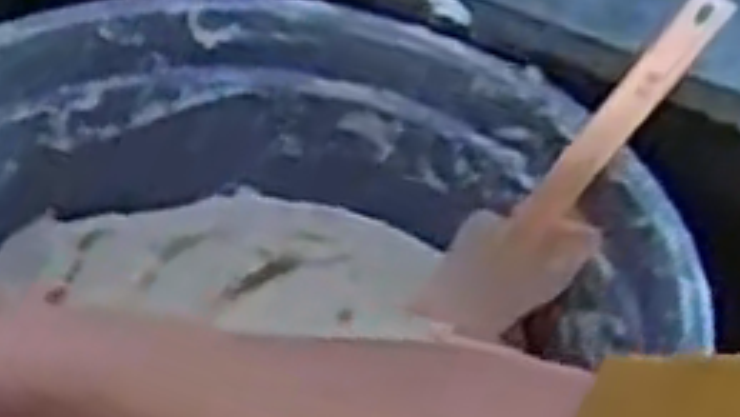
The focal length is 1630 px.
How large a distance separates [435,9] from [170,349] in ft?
1.205

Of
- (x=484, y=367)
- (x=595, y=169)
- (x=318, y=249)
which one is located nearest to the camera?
(x=484, y=367)

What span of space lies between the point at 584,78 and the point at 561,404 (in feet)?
1.196

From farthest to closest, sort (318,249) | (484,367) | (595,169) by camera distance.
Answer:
1. (318,249)
2. (595,169)
3. (484,367)

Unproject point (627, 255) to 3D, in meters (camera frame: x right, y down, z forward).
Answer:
(0.121, 0.023, 0.780)

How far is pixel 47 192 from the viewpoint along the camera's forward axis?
0.884m

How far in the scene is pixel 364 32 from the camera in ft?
2.840

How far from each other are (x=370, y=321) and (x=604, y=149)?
15.9cm

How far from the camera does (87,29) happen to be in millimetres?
860

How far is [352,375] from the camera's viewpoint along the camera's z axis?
51.5 cm

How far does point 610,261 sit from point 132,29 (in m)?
0.280

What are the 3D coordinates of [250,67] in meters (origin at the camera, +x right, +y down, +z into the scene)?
(-0.064, -0.076, 0.875)

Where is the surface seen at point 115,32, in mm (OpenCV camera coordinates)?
(-135, -94, 865)

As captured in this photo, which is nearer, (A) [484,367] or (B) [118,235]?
(A) [484,367]

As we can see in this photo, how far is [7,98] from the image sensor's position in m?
0.848

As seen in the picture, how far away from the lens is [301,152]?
0.892 metres

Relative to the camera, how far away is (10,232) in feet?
2.856

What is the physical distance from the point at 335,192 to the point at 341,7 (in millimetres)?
101

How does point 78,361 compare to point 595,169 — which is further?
point 595,169

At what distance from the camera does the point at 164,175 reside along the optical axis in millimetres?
898

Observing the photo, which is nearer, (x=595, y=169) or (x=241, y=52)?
(x=595, y=169)

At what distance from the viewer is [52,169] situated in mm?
880

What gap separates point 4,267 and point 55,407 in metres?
0.354
